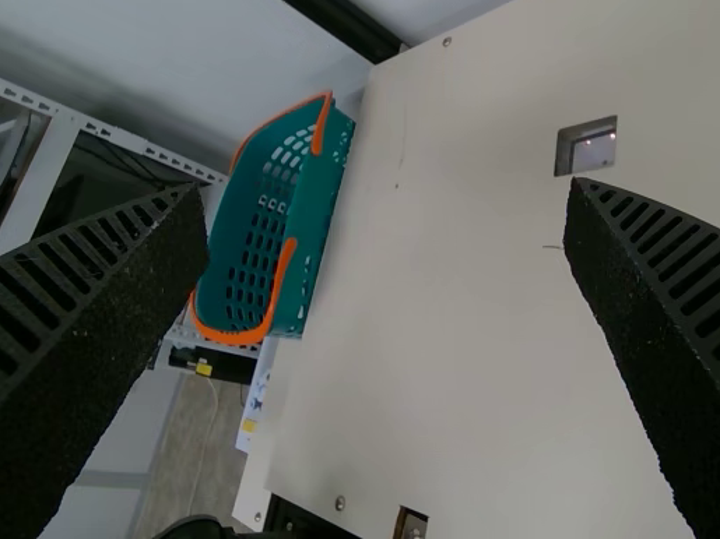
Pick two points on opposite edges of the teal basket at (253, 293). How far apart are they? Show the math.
Physical size ≈ 38.5 cm
Edges: (239, 345), (299, 105)
Apparent size = √((299 − 239)² + (345 − 105)²) = 247 px
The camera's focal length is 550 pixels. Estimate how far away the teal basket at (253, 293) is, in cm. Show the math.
Depth = focal length × physical size ÷ apparent size = 550 × 38.5 ÷ 247 = 85.7 cm
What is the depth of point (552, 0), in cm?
60.5
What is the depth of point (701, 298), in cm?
7.3
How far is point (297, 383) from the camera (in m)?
0.690
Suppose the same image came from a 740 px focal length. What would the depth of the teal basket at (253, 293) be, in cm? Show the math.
Depth = focal length × physical size ÷ apparent size = 740 × 38.5 ÷ 247 = 115.3 cm
